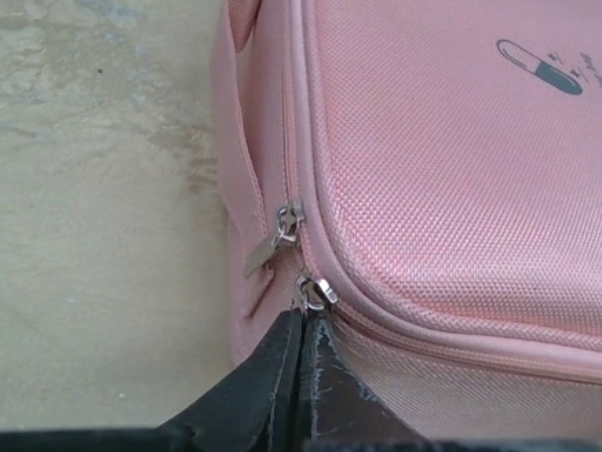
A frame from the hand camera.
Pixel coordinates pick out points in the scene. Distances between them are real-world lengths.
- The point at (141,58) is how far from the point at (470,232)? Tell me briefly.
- ~20.1 centimetres
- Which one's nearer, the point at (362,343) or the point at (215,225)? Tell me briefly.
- Closer: the point at (362,343)
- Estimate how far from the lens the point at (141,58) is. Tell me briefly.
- Approximately 27.8 centimetres.
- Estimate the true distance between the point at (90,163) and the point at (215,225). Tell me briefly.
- Just about 5.9 centimetres.
